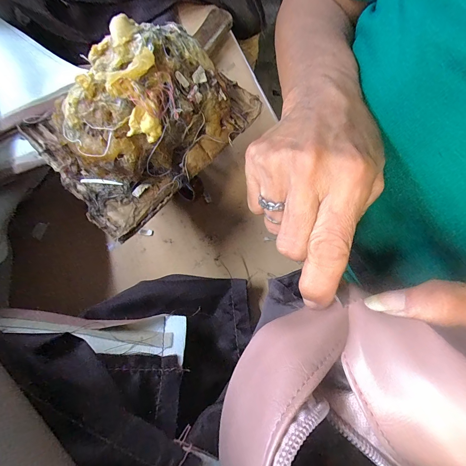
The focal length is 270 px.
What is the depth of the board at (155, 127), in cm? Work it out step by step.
Opposite edges: (202, 47), (69, 191)
True size ≈ 13.4 cm
Size in the image = sqrt((202 - 69)^2 + (191 - 47)^2) = 196 px
Depth = focal length * true size / size in the image = 270 * 13.4 / 196 = 18.5 cm
